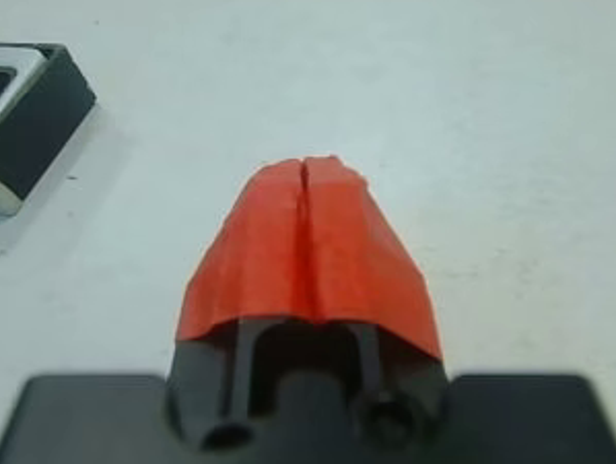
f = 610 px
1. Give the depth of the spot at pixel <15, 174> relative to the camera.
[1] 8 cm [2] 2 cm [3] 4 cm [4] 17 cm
[4] 17 cm
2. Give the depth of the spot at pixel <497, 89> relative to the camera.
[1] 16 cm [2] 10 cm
[1] 16 cm
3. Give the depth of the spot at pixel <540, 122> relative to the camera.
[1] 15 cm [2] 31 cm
[1] 15 cm
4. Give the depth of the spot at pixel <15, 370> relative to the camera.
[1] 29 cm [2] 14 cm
[2] 14 cm
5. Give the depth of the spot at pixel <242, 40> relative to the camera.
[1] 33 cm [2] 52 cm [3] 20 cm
[3] 20 cm
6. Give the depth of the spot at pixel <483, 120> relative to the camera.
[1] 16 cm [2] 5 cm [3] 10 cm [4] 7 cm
[1] 16 cm
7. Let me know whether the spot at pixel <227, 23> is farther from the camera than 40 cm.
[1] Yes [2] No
[2] No
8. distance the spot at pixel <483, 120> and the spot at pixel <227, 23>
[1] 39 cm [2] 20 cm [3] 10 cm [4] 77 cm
[3] 10 cm
